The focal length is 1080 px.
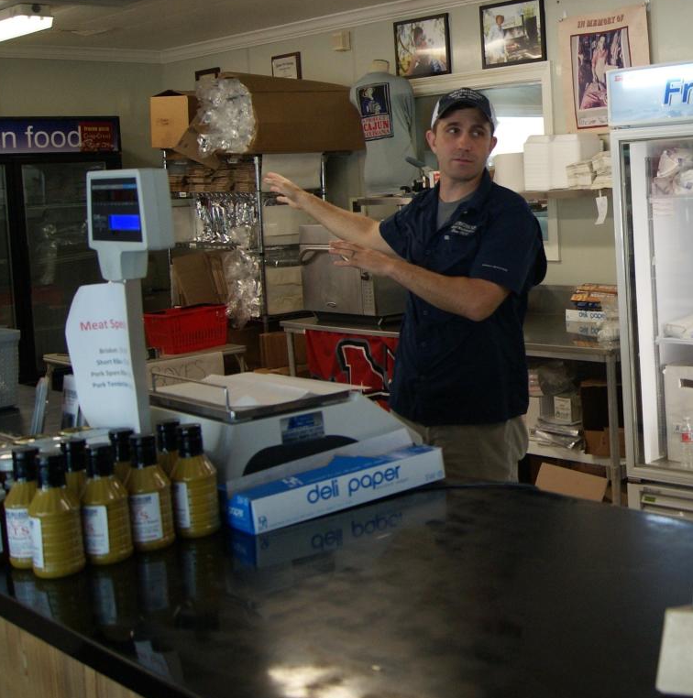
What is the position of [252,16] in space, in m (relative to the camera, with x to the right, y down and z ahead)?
(-0.62, -2.20, 7.10)

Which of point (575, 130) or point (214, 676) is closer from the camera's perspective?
point (214, 676)

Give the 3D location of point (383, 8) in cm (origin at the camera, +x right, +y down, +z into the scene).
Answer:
(24, -217, 684)

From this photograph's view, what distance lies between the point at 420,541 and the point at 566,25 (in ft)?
14.7

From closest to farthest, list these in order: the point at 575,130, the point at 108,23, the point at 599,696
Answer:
the point at 599,696 → the point at 575,130 → the point at 108,23

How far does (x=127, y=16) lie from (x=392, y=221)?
4332 mm

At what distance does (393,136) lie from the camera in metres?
6.59

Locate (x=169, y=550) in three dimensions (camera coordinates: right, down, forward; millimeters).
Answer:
(-328, 372, 2028)

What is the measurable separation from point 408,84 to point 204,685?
558 centimetres

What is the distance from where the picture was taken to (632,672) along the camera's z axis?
4.68 ft

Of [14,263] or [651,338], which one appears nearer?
[651,338]

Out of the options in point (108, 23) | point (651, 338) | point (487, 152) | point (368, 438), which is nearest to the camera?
point (368, 438)

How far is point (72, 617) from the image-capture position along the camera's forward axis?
175 centimetres

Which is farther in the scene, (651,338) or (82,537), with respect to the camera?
(651,338)

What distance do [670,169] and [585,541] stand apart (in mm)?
2837

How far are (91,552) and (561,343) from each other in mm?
3395

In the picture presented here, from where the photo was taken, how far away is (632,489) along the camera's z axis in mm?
4679

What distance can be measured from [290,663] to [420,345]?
169 cm

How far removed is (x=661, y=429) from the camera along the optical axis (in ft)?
15.5

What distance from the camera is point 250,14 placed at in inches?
277

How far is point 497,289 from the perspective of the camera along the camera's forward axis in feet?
9.65

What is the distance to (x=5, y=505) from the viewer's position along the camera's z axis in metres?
1.98

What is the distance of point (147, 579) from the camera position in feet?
6.22
